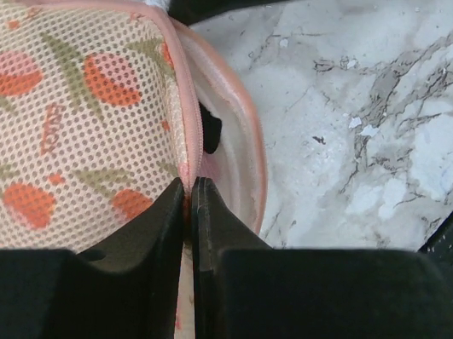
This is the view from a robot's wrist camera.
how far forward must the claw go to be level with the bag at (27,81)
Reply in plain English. The remaining forward travel before the fingers are even with the bag at (27,81) is 4 centimeters.
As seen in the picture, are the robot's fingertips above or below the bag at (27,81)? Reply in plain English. The robot's fingertips appear below the bag at (27,81) in the picture.
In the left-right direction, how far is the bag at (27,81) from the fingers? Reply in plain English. The left-right offset of the bag at (27,81) with respect to the end effector is 7 centimeters to the left.
